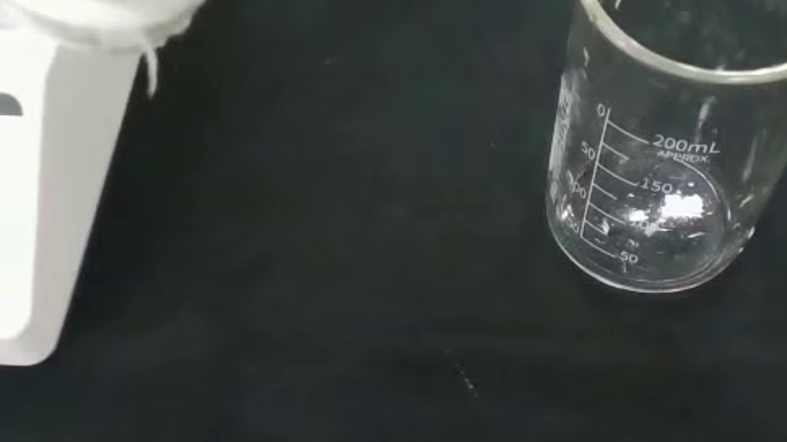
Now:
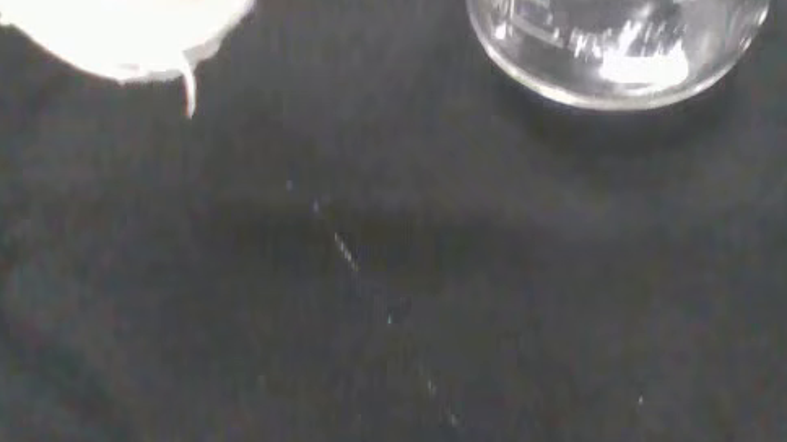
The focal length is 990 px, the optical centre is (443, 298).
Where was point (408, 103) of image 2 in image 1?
[505, 280]
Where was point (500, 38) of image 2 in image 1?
[569, 237]
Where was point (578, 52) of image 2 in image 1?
[624, 255]
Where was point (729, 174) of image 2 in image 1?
[726, 336]
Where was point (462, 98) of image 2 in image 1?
[541, 278]
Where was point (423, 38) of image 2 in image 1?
[513, 234]
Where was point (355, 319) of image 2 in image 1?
[474, 432]
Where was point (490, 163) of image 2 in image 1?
[562, 324]
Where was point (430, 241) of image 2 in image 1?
[523, 378]
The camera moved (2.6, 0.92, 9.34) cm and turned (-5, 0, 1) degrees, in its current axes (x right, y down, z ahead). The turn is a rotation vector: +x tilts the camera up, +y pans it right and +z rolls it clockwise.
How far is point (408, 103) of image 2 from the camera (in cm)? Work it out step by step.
Same point in image 1: (505, 280)
Lens distortion: small
Without the rotation = (505, 280) rotated by (5, 0, -1) degrees = (504, 192)
Shift in x = 504 - 408 = 96 px
Pixels from centre = 504 - 443 = 61 px
Depth = (focal length * move right - pixels from centre * move ahead) / shift = (990 * 2.6 - 61 * 9.34) / 96 = (2574 - 569.74) / 96 = 2004.26 / 96 = 20.9 cm
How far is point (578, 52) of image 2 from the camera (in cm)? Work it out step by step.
Same point in image 1: (624, 255)
Lens distortion: small
Without the rotation = (624, 255) rotated by (5, 0, -1) degrees = (624, 165)
Shift in y = 165 - 52 = 113 px
Pixels from centre = 165 - 298 = -133 px
Depth = (focal length * move down - pixels from centre * move ahead) / shift = (990 * 0.92 - (-133) * 9.34) / 113 = (910.8 - (-1242.22)) / 113 = 2153.02 / 113 = 19.1 cm
